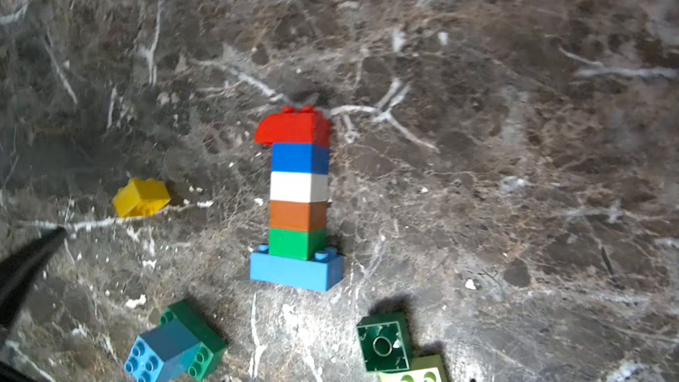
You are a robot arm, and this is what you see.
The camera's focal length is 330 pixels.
The span of the red brick at pixel 292,127 along its longest direction is 5 centimetres.
Straight-line distance, the light blue oblong brick at pixel 296,271 to the red brick at pixel 292,127: 10 centimetres.
